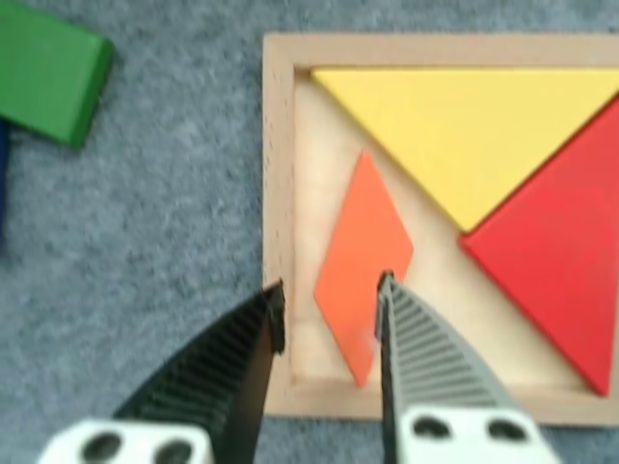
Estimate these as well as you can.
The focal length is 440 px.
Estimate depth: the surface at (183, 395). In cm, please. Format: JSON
{"result_cm": 8.5}

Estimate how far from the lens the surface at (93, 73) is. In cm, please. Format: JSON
{"result_cm": 13.5}

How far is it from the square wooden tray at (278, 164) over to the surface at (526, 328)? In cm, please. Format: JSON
{"result_cm": 9.7}

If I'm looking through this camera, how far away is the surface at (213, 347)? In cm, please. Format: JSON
{"result_cm": 9.9}

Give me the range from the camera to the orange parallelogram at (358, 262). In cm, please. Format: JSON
{"result_cm": 14.3}

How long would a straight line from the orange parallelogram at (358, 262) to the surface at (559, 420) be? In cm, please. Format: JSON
{"result_cm": 8.2}

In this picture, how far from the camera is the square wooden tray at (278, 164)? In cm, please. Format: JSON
{"result_cm": 13.5}

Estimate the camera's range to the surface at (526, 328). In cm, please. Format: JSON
{"result_cm": 14.4}

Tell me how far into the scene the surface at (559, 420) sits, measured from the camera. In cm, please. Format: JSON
{"result_cm": 14.2}

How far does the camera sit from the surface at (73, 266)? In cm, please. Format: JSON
{"result_cm": 15.0}

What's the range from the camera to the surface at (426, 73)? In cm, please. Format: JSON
{"result_cm": 13.0}

